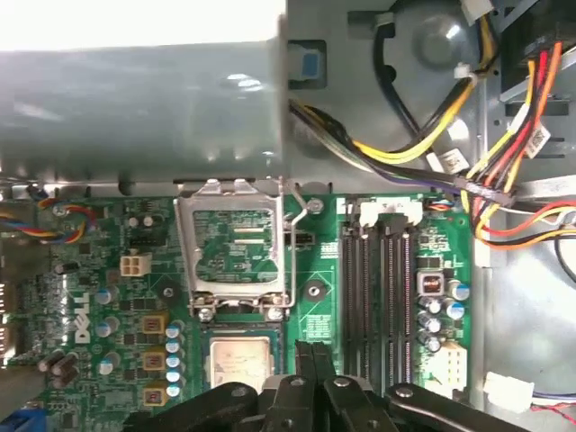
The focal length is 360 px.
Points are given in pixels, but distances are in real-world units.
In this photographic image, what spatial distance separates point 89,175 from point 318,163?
0.112 m

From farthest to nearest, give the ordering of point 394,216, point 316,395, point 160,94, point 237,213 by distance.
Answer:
point 237,213 > point 394,216 > point 316,395 > point 160,94

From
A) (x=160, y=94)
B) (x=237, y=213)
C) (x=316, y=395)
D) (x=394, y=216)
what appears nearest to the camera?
(x=160, y=94)

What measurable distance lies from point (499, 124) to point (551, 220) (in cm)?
5.8

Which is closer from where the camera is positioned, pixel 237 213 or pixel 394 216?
pixel 394 216

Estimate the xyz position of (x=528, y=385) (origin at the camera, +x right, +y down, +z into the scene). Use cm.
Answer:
(11.9, 8.1, 17.3)

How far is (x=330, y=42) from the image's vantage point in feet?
0.629

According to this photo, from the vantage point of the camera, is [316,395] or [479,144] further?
[479,144]

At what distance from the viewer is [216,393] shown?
0.101 metres

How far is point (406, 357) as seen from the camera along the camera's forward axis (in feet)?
0.581

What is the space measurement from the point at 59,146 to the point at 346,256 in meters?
0.128

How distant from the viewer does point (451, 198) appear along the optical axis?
0.172 meters

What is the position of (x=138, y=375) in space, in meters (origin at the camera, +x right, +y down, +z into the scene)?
(-0.078, 0.080, 0.183)

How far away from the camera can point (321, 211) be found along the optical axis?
0.182 meters

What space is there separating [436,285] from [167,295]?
0.135 metres

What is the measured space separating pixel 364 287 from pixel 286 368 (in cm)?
5.7

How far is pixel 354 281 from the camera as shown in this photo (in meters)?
0.177

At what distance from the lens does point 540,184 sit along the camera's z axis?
0.146 meters

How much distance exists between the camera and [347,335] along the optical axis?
17.8cm

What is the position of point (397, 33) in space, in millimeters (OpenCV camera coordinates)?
(59, -101, 191)

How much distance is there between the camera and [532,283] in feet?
0.641

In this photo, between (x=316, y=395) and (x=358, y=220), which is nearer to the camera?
(x=316, y=395)

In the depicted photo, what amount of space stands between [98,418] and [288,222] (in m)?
0.143
